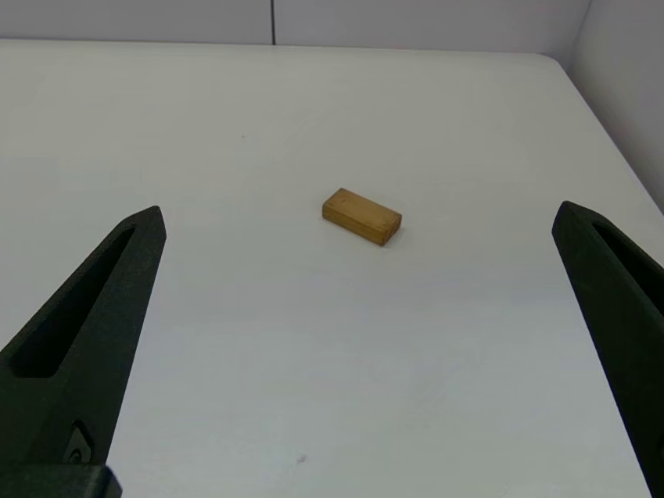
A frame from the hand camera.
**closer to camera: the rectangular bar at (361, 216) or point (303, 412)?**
Point (303, 412)

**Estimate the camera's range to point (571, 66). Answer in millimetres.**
Roughly 676 mm

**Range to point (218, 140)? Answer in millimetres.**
Roughly 502 mm

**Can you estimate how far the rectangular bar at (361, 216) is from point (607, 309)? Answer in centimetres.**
Roughly 30.2 cm

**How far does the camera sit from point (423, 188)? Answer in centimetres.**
Roughly 45.6 cm

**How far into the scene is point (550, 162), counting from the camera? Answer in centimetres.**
Roughly 49.4 cm

